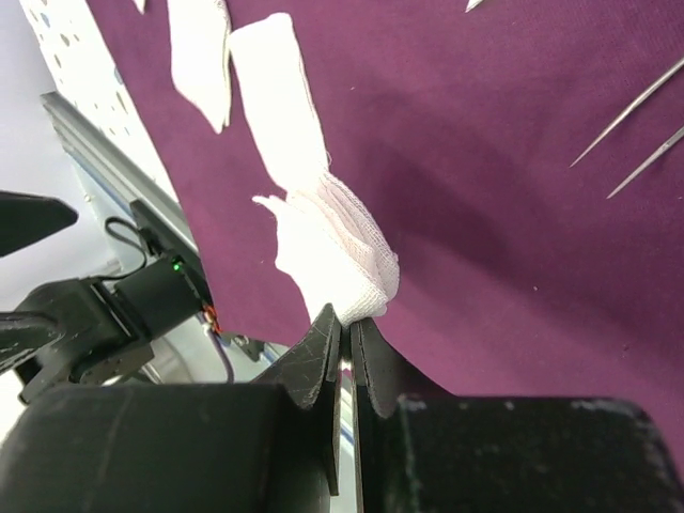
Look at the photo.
Please compare the point at [2, 353] and the point at [543, 97] and say which is nearer to the camera.
Answer: The point at [543, 97]
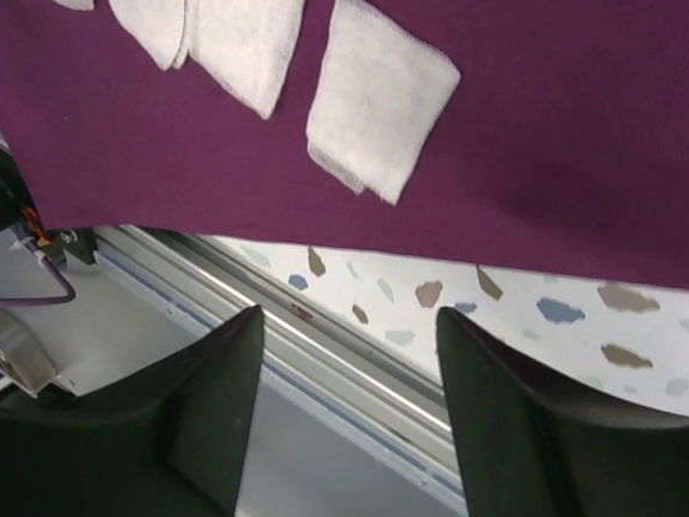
Please compare the point at [387, 95] and the point at [50, 421] and say which is nearer to the camera.
Answer: The point at [50, 421]
